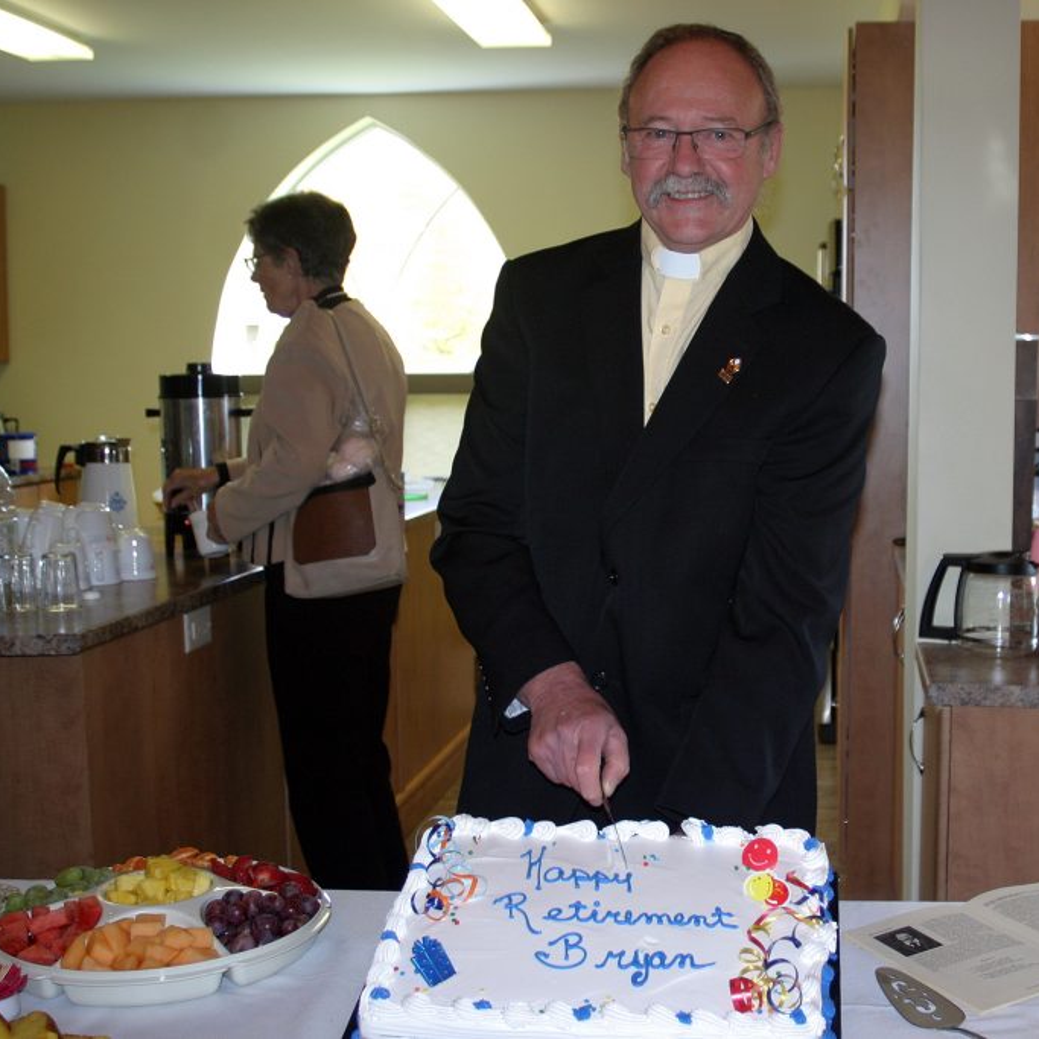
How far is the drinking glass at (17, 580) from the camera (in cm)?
270.3
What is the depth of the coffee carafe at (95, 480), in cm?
327.0
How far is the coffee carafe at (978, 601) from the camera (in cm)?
243.8
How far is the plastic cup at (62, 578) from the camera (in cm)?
274.6
